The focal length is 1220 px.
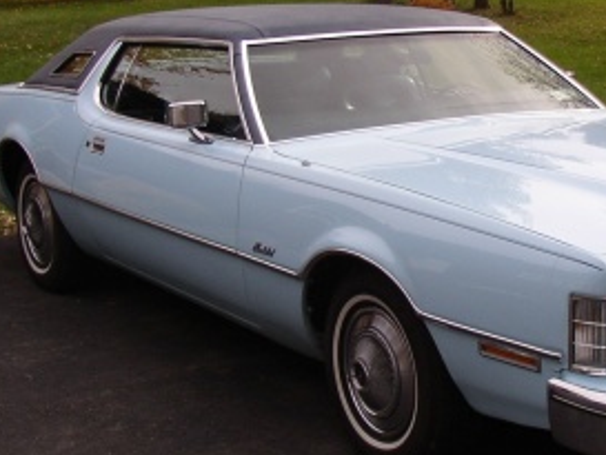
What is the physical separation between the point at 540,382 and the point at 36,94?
145 inches

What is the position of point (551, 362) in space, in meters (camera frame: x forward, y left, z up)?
(3.22, -0.67, -0.36)

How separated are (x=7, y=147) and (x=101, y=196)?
4.05 ft

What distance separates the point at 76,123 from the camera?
224 inches

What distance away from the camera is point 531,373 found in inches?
129

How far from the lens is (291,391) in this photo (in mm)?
4761

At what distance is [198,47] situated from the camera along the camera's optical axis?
5155mm

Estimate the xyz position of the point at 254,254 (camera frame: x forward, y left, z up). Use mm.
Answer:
(4321, 169, -93)

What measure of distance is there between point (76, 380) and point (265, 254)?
115 cm

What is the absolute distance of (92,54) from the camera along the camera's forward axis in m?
5.96

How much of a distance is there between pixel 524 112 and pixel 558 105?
0.21 metres

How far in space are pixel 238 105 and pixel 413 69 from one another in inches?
30.4

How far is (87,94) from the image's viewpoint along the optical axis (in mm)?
5774

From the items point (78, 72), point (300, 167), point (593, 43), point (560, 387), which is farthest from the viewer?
point (593, 43)

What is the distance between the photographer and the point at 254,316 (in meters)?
4.50

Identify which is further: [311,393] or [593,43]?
[593,43]

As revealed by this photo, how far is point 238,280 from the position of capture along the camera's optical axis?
4472mm

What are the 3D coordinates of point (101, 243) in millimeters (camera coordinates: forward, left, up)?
(5561, 896, -67)

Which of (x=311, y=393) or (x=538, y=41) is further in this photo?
(x=538, y=41)

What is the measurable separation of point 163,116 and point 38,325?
124 cm

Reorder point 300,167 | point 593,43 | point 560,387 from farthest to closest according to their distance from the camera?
point 593,43 → point 300,167 → point 560,387

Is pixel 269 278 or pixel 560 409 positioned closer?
pixel 560 409

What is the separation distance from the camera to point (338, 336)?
4.05 metres
